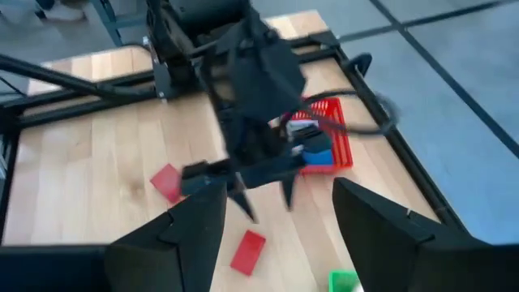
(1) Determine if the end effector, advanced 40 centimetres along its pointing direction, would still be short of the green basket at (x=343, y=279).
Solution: No
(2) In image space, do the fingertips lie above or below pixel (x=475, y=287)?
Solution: Above
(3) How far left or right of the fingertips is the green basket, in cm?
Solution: 10.9 to the right
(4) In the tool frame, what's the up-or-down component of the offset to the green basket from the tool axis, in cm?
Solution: 25.2 down
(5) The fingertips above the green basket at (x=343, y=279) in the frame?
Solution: Yes
